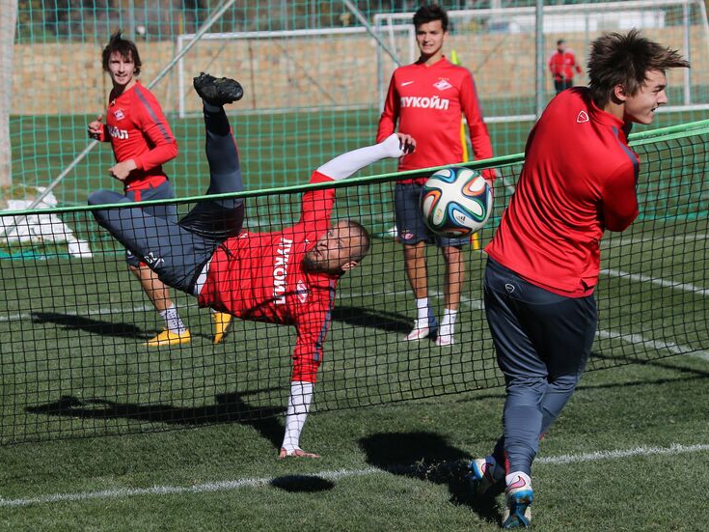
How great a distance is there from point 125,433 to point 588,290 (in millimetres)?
2682

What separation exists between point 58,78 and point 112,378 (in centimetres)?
1547

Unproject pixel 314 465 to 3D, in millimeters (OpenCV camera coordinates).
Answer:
(-199, 1004, 5105)

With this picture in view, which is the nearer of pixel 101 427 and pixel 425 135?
pixel 101 427

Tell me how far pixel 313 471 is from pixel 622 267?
5566 mm

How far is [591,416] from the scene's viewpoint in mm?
5764

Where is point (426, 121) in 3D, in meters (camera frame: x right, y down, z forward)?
(0.55, -1.10, 7.72)

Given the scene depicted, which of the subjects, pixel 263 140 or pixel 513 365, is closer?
pixel 513 365

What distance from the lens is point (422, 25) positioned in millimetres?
7565

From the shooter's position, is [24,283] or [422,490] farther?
[24,283]

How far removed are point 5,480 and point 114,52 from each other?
3.67 meters

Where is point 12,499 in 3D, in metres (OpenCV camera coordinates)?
(-1.59, 1.09, 4.72)

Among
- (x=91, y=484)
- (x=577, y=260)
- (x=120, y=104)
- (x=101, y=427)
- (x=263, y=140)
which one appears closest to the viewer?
(x=577, y=260)

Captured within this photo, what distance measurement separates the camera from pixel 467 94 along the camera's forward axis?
775 centimetres

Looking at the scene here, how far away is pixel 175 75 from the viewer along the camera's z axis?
2907cm

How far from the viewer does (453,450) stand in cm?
535

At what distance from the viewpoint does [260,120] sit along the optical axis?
79.9 feet

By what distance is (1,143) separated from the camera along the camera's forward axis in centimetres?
1278

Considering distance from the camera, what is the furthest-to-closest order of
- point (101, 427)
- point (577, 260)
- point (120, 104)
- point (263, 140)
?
point (263, 140), point (120, 104), point (101, 427), point (577, 260)

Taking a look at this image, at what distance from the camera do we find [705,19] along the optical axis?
22991mm

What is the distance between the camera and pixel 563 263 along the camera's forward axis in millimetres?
4121

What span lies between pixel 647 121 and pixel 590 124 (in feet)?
0.78

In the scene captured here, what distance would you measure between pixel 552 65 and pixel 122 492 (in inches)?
942
